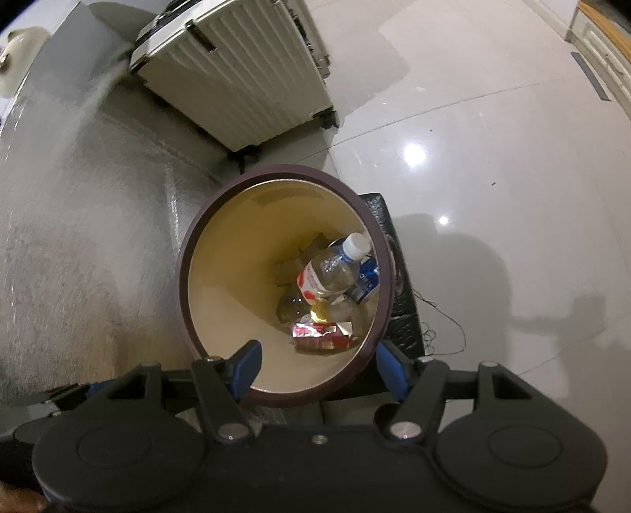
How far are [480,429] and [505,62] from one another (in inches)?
45.97

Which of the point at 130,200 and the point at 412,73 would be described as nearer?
the point at 130,200

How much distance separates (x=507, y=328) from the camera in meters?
0.655

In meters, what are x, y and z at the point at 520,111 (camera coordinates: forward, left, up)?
(0.662, -0.630, 0.513)

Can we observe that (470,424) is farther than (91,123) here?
No

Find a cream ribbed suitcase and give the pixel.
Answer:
(237, 79)

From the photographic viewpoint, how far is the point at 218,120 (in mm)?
674

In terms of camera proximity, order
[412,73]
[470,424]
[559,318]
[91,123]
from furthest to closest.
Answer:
[412,73] > [559,318] > [91,123] > [470,424]

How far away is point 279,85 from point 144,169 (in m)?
0.394

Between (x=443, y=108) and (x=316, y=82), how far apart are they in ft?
1.303

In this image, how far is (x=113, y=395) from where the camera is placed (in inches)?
2.42

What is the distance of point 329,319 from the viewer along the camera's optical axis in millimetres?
430

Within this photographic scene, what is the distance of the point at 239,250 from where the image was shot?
40.1cm

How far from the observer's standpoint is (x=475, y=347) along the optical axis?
2.225 ft

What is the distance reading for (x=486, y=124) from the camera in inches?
27.48

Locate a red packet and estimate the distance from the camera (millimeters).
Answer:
(322, 336), 424 millimeters

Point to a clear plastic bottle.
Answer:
[331, 268]

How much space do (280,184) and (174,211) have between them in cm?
31.2

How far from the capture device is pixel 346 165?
2.681 ft

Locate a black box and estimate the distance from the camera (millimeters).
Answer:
(406,304), 505 millimeters

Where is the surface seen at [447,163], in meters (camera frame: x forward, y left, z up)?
(0.731, -0.355, 0.312)
